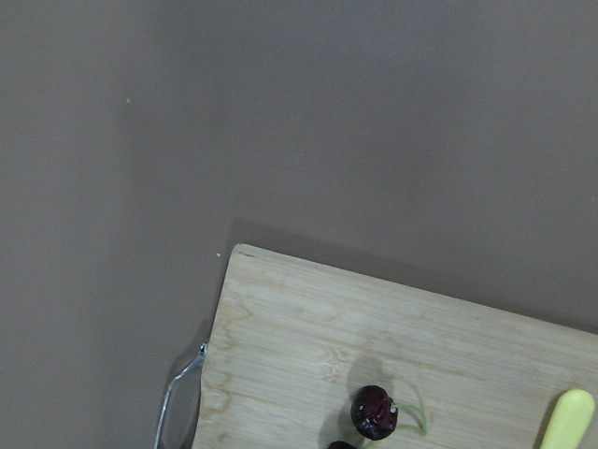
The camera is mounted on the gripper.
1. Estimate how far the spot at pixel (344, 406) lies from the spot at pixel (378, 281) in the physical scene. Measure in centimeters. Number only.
7.6
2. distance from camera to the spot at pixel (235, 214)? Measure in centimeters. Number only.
25.0
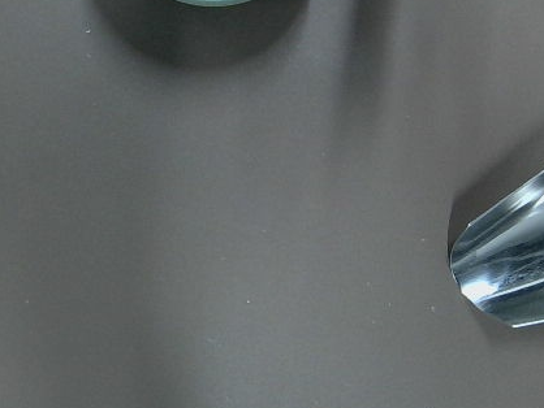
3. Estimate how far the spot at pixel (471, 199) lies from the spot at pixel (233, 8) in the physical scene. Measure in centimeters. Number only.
18.8
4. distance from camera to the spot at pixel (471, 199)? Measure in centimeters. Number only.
38.0
